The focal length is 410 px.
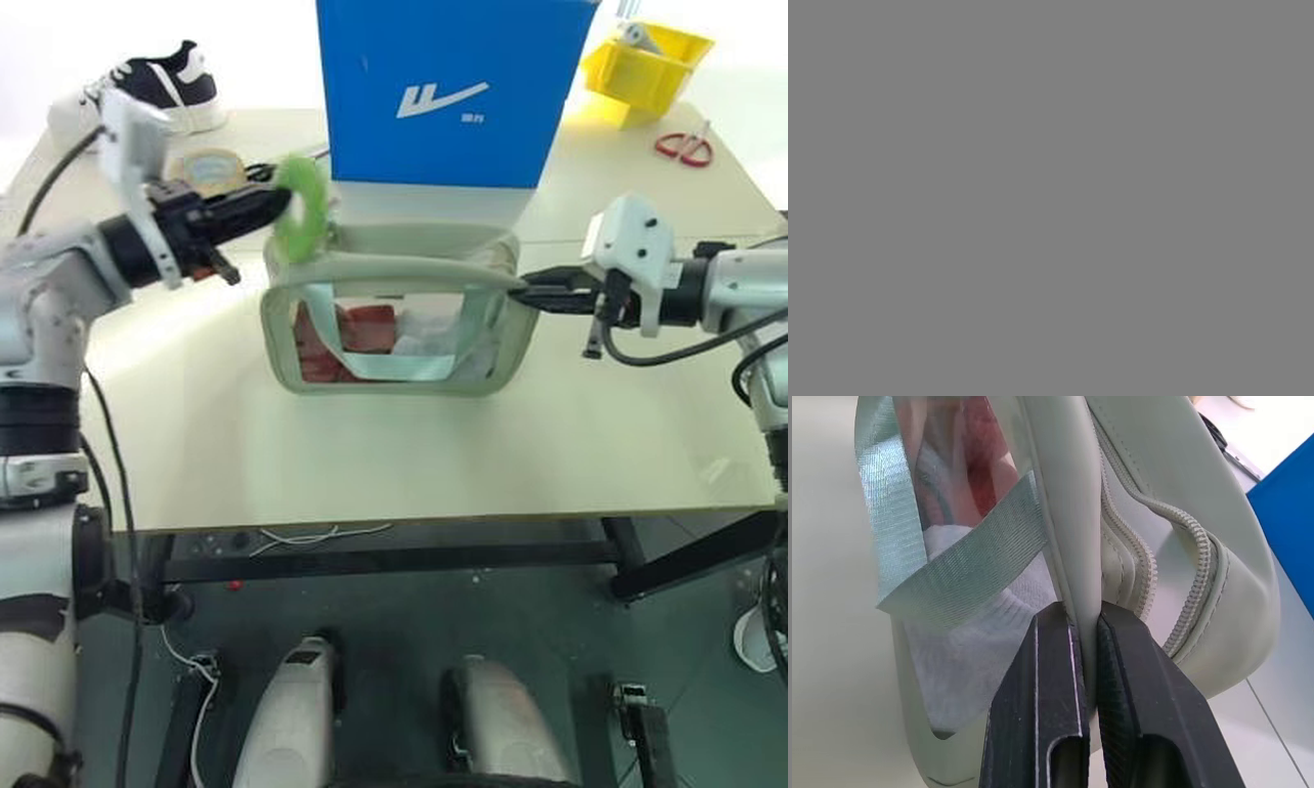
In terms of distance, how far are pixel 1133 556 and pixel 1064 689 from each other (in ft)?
0.151

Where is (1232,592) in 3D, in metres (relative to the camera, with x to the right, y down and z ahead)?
(0.044, 0.000, 0.101)

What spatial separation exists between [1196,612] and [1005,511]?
2.04 inches

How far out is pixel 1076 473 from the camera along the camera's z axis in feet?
0.289

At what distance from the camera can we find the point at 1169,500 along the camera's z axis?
0.401ft

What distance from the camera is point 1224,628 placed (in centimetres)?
10.2

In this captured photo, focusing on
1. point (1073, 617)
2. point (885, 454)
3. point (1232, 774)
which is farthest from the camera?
point (885, 454)

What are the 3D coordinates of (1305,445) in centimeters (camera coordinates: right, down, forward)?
(25.1, -14.6, 40.8)

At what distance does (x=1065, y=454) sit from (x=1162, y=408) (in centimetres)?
6.3

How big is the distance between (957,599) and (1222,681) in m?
0.079

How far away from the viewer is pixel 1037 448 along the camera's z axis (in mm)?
90

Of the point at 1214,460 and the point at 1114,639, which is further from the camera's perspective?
the point at 1214,460

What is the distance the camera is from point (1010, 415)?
0.326 feet

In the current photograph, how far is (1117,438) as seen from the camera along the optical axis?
0.130m

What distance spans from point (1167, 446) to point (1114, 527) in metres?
0.046

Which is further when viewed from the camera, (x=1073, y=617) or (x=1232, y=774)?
(x=1073, y=617)

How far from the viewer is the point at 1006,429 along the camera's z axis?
10.5 cm

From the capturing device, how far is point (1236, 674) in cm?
11.4

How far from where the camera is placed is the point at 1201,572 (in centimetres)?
9.9

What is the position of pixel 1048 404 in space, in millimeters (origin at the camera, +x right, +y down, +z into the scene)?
(-1, -42, 91)

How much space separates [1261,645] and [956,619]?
89 mm

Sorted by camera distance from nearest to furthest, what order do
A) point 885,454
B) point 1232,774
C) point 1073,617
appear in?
point 1232,774 → point 1073,617 → point 885,454

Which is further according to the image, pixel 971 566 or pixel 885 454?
pixel 885 454
